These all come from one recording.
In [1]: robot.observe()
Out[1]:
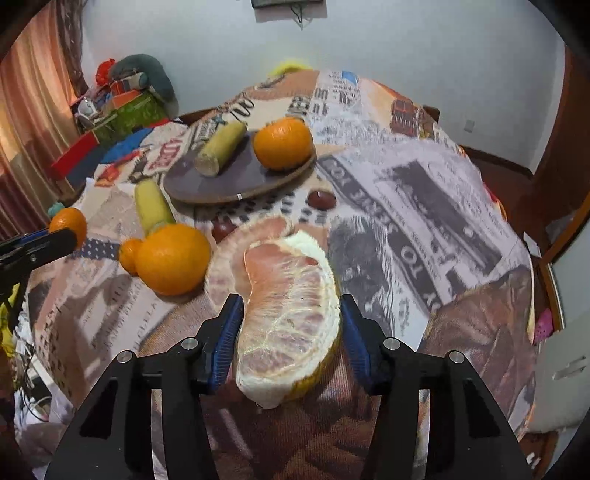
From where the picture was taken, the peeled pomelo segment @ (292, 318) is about 3.8 in away.
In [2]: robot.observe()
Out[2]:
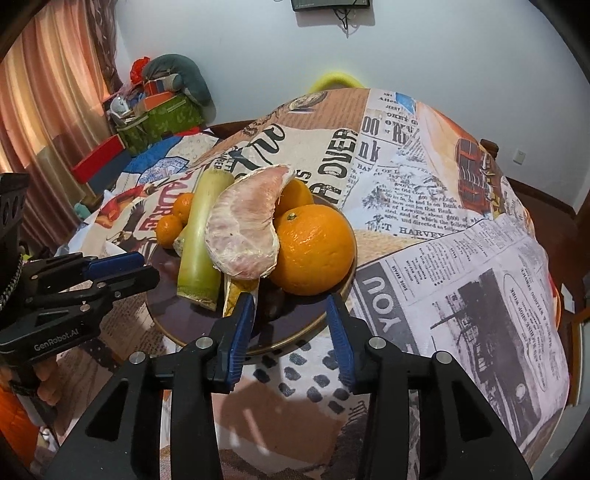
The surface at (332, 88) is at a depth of 41.9 in.
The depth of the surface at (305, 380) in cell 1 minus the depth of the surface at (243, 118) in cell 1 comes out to -13.5 in.
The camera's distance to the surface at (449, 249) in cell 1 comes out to 7.3 in.
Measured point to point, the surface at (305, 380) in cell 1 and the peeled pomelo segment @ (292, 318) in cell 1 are 1.1 in apart.
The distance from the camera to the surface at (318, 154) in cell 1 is 10.6 in.
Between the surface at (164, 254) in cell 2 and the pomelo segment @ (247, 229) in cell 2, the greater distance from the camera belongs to the surface at (164, 254) in cell 2.
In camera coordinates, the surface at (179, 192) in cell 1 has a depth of 9.3 in.
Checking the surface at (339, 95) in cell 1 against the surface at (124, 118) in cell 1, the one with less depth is the surface at (339, 95) in cell 1.
